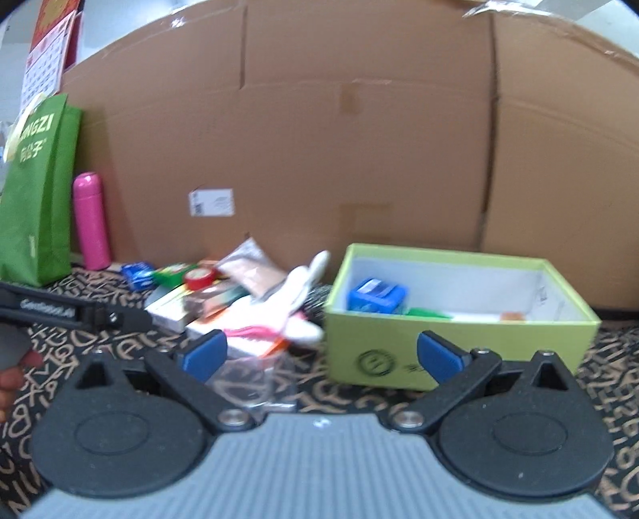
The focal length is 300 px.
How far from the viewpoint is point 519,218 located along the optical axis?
361mm

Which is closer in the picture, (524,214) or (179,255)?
(524,214)

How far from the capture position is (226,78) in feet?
1.32

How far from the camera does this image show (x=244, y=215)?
0.47 m

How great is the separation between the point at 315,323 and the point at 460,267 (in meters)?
0.20

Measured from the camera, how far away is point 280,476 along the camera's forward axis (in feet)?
0.14

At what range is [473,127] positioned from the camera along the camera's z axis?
1.132 ft

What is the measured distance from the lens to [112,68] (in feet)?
1.42

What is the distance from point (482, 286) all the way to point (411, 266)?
4.09 inches

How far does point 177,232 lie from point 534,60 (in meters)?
0.66

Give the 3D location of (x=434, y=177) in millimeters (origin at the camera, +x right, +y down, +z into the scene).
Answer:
(158, -115, 384)

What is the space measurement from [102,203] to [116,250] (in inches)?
4.57

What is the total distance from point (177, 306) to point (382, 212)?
31.9 cm

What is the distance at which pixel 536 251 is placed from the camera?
367 millimetres

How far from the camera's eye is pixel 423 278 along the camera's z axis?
1.253 ft

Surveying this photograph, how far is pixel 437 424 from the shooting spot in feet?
0.19

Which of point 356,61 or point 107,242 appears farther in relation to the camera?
point 107,242

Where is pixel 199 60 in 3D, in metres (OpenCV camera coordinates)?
(-0.205, -0.341, 0.401)

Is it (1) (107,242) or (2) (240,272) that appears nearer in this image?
(2) (240,272)

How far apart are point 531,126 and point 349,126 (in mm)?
264

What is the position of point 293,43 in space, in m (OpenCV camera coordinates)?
(-0.039, -0.319, 0.359)
